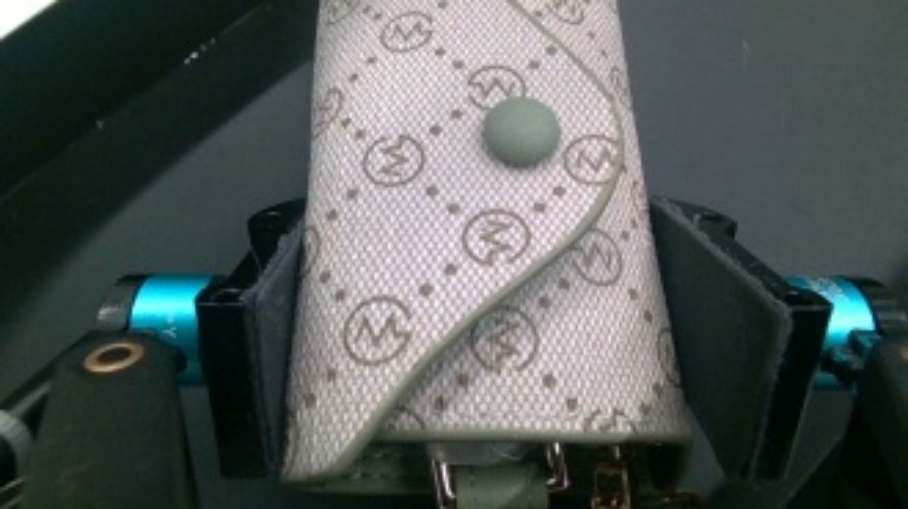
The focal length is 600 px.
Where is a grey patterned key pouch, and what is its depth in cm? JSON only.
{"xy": [482, 361], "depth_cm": 7.7}
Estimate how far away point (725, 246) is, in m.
0.080
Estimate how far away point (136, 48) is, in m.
0.130
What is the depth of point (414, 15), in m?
0.093
